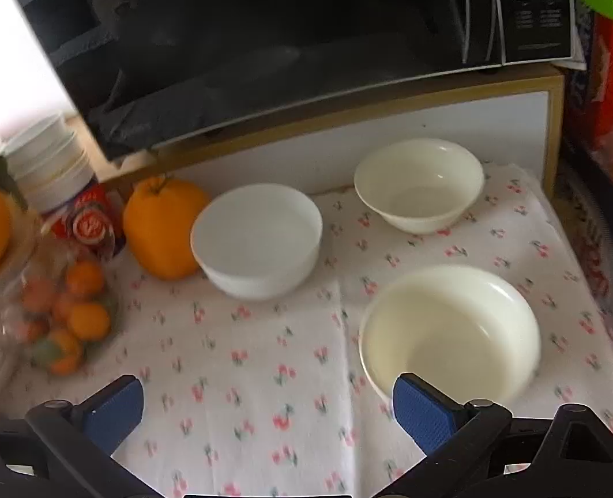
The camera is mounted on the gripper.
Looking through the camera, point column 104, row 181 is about 437 mm away.
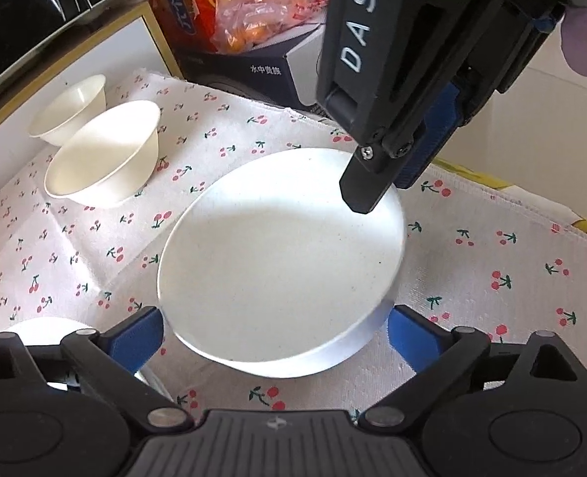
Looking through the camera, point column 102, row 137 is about 300 mm away.
